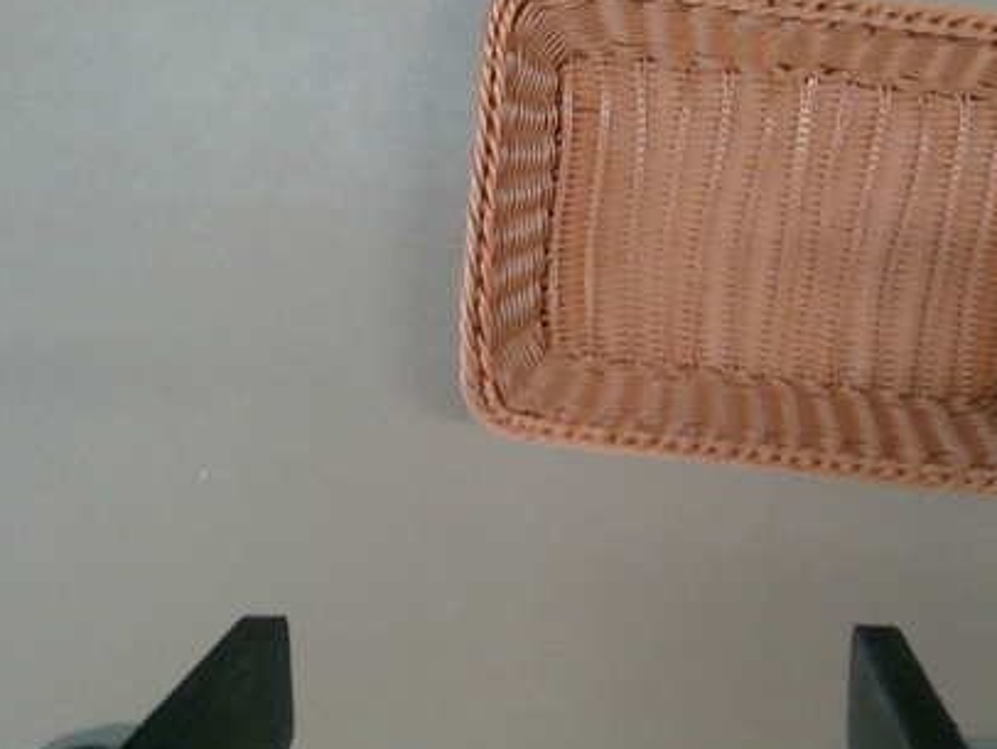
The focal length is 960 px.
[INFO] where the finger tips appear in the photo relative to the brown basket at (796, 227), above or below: below
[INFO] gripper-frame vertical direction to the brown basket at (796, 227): up
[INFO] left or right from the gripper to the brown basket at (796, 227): right
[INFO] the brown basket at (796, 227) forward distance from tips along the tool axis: 39.2 cm
